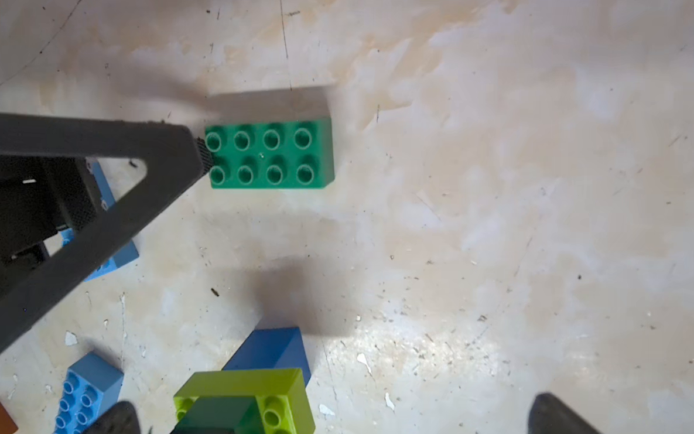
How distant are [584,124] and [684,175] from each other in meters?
0.04

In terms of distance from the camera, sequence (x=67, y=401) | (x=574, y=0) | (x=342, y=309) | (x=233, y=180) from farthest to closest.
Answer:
(x=67, y=401)
(x=342, y=309)
(x=233, y=180)
(x=574, y=0)

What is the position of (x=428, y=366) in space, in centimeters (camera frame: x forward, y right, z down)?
(22.3, 4.4, 7.6)

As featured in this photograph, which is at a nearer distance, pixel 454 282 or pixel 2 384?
pixel 454 282

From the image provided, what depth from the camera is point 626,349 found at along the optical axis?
19.5 centimetres

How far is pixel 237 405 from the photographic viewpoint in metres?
0.18

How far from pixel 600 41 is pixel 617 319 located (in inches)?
4.66

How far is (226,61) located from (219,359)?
0.570 ft

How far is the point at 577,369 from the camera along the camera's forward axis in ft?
0.67

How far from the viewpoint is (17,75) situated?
244mm

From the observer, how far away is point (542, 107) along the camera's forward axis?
0.18m

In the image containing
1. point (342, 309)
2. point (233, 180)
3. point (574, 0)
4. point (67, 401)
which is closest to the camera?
point (574, 0)

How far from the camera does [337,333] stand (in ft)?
0.76

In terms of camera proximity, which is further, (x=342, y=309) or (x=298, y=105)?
(x=342, y=309)

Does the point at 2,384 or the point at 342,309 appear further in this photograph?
the point at 2,384

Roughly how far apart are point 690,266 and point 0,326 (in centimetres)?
25.1

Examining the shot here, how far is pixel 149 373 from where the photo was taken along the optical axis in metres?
0.28

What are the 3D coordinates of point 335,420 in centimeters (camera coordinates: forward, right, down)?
(24.8, -0.8, 11.6)

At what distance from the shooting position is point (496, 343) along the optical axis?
0.21 metres

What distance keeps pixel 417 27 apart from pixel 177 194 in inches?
5.12

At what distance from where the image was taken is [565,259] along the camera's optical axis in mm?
192

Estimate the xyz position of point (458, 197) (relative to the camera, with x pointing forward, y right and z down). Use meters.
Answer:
(0.196, 0.054, -0.010)

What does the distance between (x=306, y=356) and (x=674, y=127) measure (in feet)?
0.69
